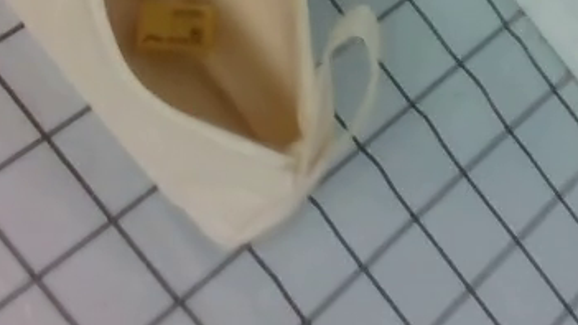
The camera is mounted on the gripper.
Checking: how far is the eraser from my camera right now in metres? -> 0.468
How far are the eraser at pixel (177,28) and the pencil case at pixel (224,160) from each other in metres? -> 0.104
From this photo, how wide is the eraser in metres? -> 0.025
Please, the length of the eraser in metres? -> 0.036
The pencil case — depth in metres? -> 0.387
